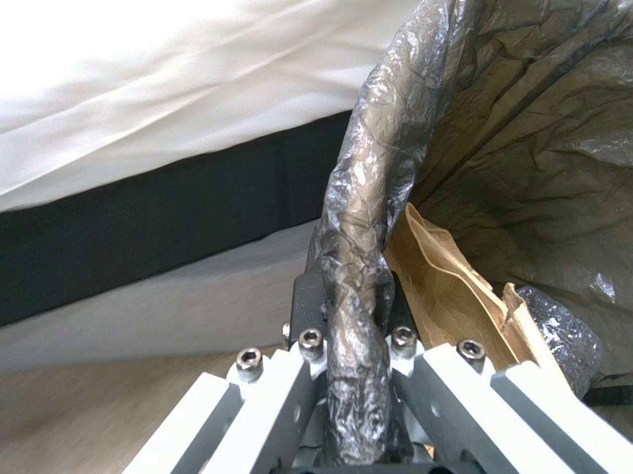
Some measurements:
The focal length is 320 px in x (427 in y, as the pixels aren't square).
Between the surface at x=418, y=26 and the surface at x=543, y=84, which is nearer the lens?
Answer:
The surface at x=418, y=26.
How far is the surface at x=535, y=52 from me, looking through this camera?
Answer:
6.4 inches.
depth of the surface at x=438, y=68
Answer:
4.7 inches.
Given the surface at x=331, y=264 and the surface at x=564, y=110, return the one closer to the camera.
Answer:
The surface at x=331, y=264.
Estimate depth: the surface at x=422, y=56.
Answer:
4.6 inches.
